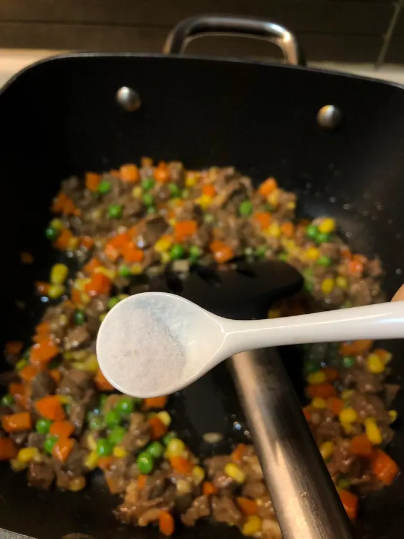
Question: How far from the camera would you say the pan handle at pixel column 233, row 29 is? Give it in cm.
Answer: 55.8 centimetres.

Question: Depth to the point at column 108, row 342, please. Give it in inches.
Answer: 18.2 inches.

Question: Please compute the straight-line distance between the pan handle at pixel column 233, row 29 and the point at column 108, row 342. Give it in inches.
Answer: 10.3 inches.

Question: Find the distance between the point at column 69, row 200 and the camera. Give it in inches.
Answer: 24.7 inches.

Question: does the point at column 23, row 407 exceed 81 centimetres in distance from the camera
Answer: No.

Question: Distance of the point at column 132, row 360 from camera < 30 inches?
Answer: Yes.

